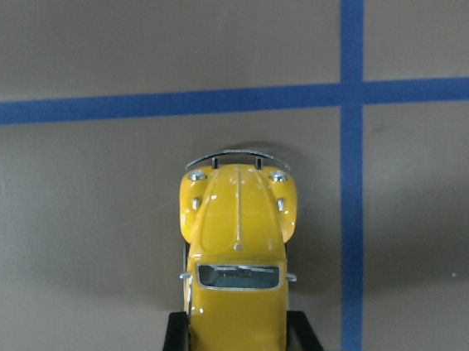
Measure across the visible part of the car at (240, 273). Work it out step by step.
Actual size ≈ 3.9 cm
Endpoints: (182, 273), (287, 273)
Size in pixels = 287 − 182 = 105 px
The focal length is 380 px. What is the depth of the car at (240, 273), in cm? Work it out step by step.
Distance = focal length × actual size ÷ size in pixels = 380 × 3.9 ÷ 105 = 14.1 cm
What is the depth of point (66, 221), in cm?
18.0
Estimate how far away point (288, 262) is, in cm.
18.2
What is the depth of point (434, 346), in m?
0.187
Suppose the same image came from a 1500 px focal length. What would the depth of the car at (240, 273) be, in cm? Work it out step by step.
Distance = focal length × actual size ÷ size in pixels = 1500 × 3.9 ÷ 105 = 55.7 cm
